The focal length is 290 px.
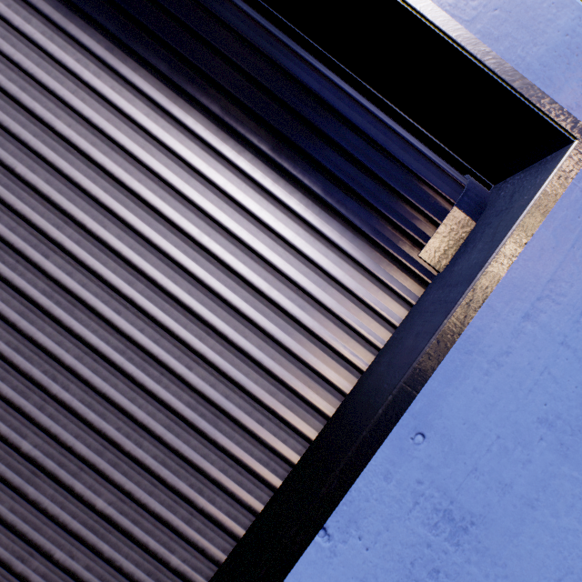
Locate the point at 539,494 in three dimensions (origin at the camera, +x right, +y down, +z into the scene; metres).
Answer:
(0.92, 0.75, 1.08)

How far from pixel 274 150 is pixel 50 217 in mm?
1106

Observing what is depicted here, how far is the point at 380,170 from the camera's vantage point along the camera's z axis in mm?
1460

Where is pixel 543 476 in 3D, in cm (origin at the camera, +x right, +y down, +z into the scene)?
(94, 69, 108)

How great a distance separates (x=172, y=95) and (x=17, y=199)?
2.88 feet

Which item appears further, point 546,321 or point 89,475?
point 89,475

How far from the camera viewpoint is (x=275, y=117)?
1446 mm

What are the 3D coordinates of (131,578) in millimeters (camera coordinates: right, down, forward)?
(-715, 1289, 1304)

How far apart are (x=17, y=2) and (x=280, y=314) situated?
6.49 feet

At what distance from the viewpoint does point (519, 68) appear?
3.82ft

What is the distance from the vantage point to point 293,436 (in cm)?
137

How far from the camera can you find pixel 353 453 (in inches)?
41.2

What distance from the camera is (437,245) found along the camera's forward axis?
4.67 ft

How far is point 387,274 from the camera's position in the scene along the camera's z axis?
143 cm

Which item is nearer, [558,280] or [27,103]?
[558,280]

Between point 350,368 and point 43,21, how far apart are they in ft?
7.37

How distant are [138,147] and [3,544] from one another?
1.89m

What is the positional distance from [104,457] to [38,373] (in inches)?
19.2

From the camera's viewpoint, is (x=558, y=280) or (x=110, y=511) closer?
(x=558, y=280)

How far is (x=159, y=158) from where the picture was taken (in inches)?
55.4

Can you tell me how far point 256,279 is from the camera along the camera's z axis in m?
1.40
